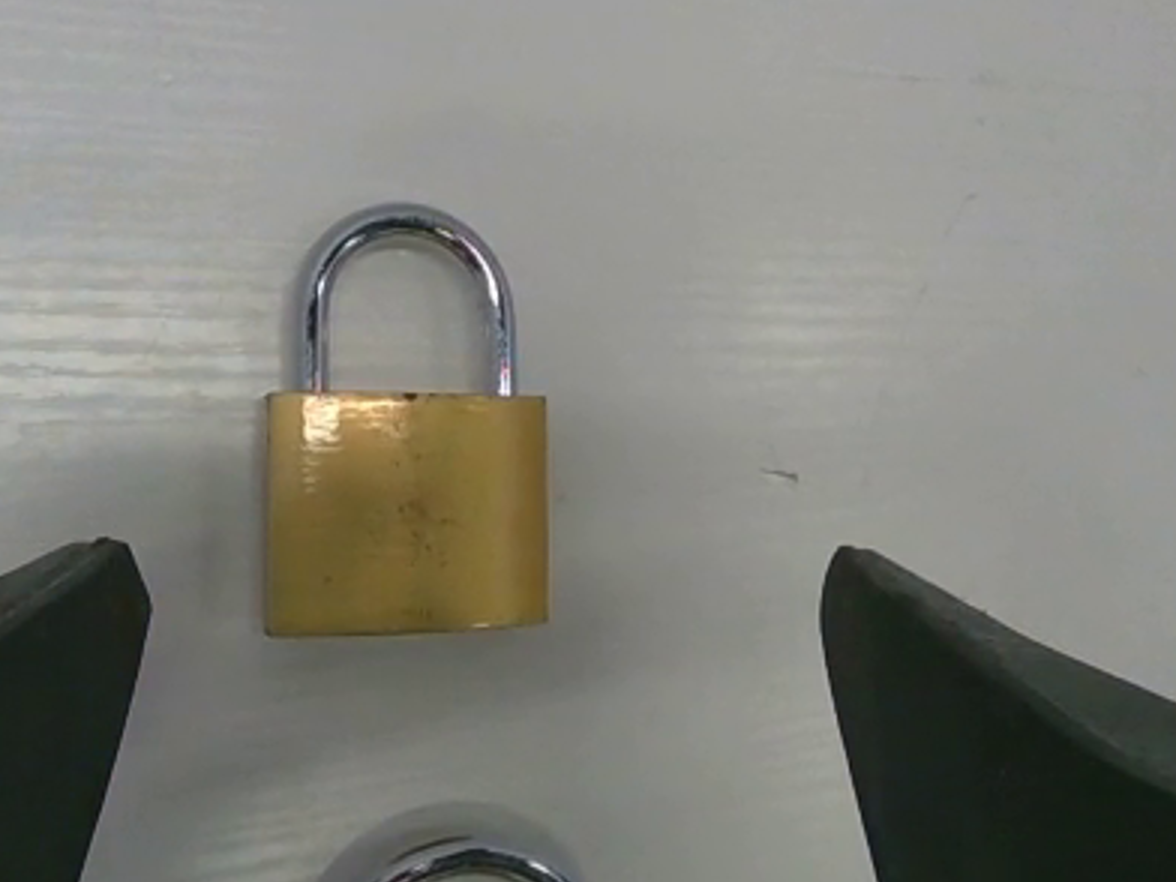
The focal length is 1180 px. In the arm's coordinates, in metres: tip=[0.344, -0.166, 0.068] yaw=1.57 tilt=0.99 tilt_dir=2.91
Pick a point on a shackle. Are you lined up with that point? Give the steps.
Shackle: pixel (424, 847)
Going straight down, the gripper lands at: (398, 550)
Gap right in the image ~ 0.008 m
Gap up in the image ~ -0.052 m
Image right, in the arm's axes = (cos(yaw), sin(yaw)) = (cos(1.57), sin(1.57)) = (0.001, 1.000)
Image up, in the arm's axes = (-sin(yaw), cos(yaw)) = (-1.000, 0.001)
Move = gap right * image right + gap up * image up = 0.008 * (0.001, 1.000) + (-0.052) * (-1.000, 0.001) = (0.052, 0.008) m
New position = tip + move = (0.344, -0.166) + (0.052, 0.008) = (0.396, -0.158) m
Length of the move = sqrt(0.052**2 + 0.008**2) = 0.053 m
Lined up (within 0.02 m)? 0.053 >= 0.02, so no
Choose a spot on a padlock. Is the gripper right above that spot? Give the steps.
Padlock: pixel (403, 493)
Going straight down, the gripper lands at: (398, 550)
Gap right in the image ~ 0.001 m
Gap up in the image ~ 0.010 m
Image right, in the arm's axes = (cos(yaw), sin(yaw)) = (cos(1.57), sin(1.57)) = (0.001, 1.000)
Image up, in the arm's axes = (-sin(yaw), cos(yaw)) = (-1.000, 0.001)
Move = gap right * image right + gap up * image up = 0.001 * (0.001, 1.000) + 0.010 * (-1.000, 0.001) = (-0.010, 0.001) m
New position = tip + move = (0.344, -0.166) + (-0.010, 0.001) = (0.334, -0.165) m
Length of the move = sqrt((-0.010)**2 + 0.001**2) = 0.010 m
Lined up (within 0.02 m)? 0.010 < 0.02, so yes
